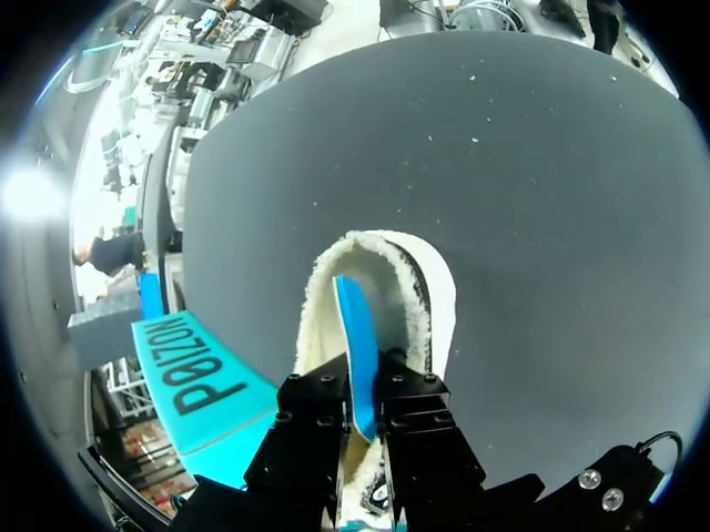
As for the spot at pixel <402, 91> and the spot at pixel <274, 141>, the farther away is the spot at pixel <274, 141>.
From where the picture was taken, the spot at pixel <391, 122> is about 14.2 centimetres away.
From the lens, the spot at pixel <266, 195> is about 22.1 centimetres away.
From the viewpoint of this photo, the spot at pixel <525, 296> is 11.1 centimetres away.
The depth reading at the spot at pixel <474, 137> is 11.4 centimetres.
